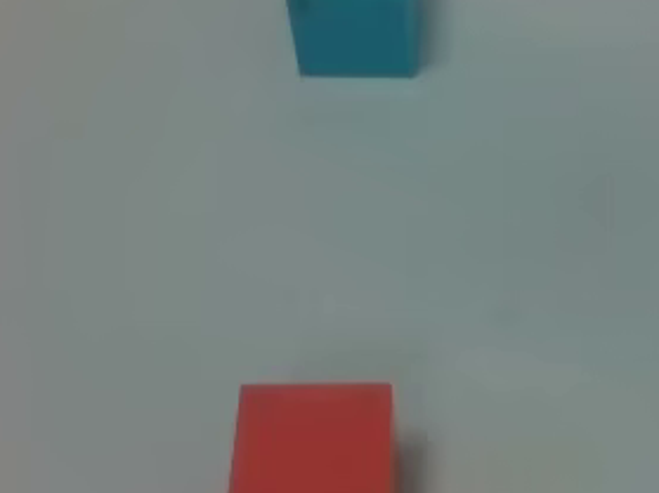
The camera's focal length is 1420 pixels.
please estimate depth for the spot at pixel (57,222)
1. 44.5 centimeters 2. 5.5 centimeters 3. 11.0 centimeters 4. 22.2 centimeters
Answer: 1
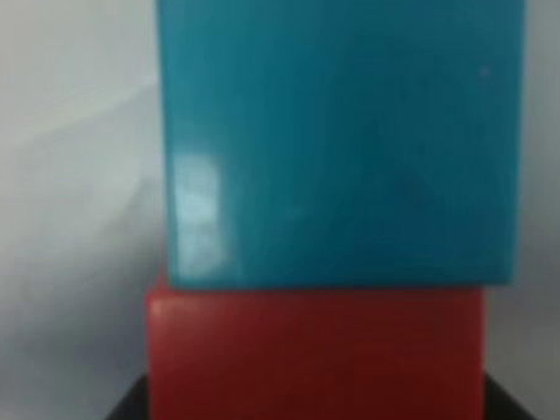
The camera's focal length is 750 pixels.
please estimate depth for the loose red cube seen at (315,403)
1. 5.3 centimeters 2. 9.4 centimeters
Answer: 2
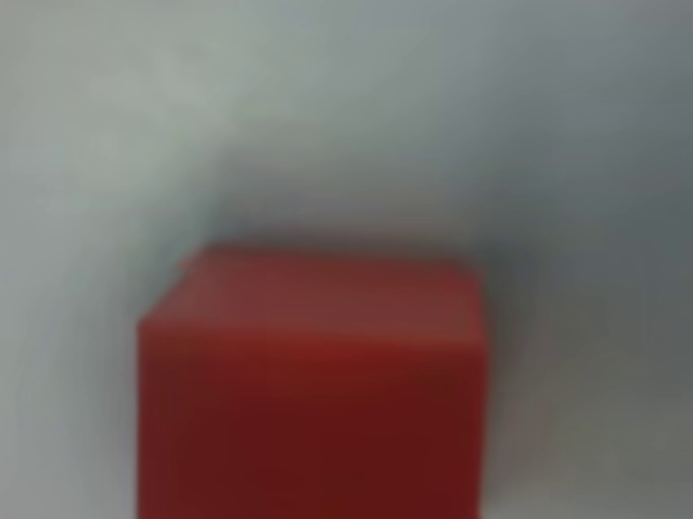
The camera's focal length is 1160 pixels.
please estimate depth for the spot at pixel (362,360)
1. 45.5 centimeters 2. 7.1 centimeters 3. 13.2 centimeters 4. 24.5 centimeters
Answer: 3
